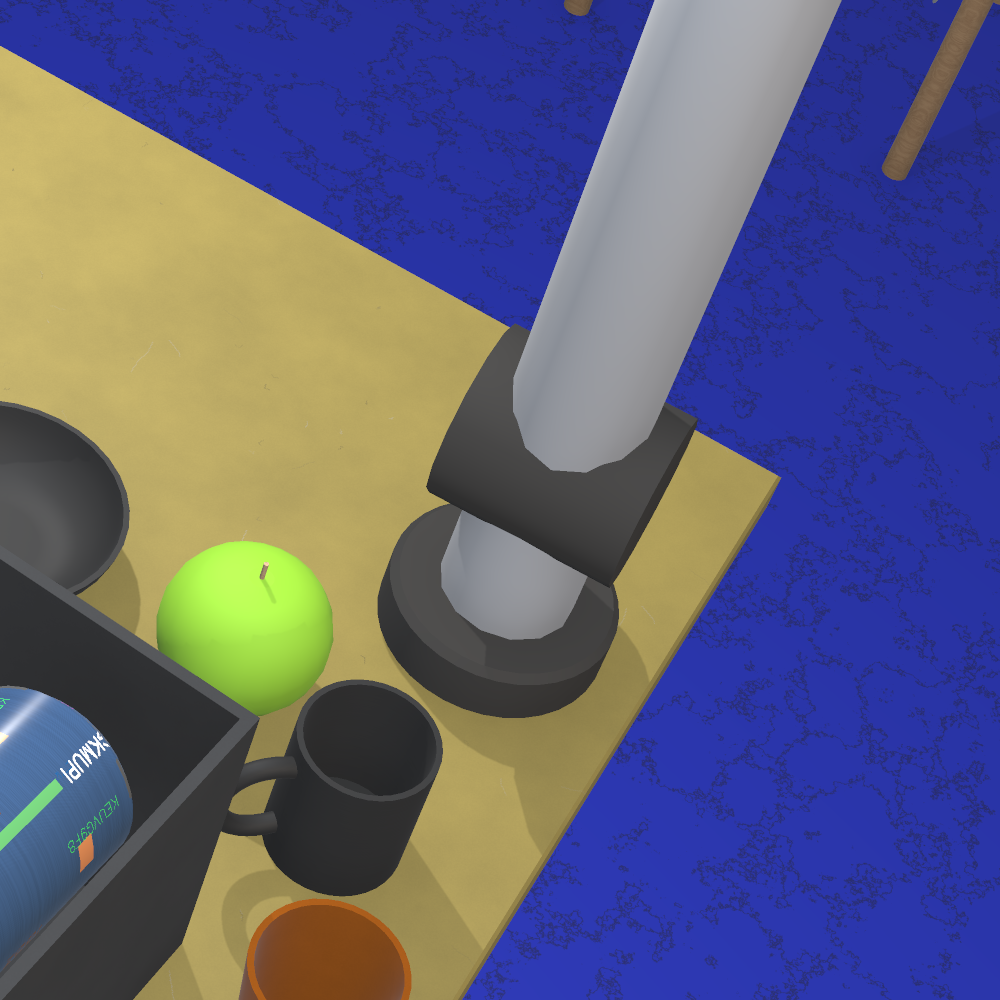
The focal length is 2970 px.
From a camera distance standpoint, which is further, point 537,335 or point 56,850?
point 537,335

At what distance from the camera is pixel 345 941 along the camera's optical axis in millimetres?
1256

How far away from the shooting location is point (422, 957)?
1366mm

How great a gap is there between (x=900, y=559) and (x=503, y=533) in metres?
1.380

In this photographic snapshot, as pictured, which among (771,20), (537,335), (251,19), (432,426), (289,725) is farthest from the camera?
(251,19)

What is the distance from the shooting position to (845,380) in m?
2.886

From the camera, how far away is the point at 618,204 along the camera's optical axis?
1246 mm

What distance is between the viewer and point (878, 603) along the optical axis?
2699mm

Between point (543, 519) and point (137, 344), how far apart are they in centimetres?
30.1

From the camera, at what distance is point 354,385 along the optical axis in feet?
5.240

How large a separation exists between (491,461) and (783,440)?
1457 mm

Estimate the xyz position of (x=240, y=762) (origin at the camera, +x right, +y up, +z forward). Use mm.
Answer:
(-107, -109, 1230)

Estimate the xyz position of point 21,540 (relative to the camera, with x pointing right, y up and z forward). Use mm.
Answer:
(-235, -20, 1460)

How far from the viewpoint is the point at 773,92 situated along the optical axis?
1.183m

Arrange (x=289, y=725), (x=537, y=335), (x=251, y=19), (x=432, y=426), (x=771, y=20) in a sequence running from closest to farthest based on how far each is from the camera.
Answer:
1. (x=771, y=20)
2. (x=537, y=335)
3. (x=289, y=725)
4. (x=432, y=426)
5. (x=251, y=19)

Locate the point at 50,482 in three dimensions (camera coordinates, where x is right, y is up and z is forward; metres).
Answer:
(-0.224, 0.009, 1.481)

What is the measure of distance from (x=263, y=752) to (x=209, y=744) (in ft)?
0.617

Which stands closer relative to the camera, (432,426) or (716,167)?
(716,167)

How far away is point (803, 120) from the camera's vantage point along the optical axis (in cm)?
313.9

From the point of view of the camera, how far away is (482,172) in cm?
294.5

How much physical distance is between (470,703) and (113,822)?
0.290 metres

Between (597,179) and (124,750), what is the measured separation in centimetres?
31.5

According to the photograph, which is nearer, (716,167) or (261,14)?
(716,167)
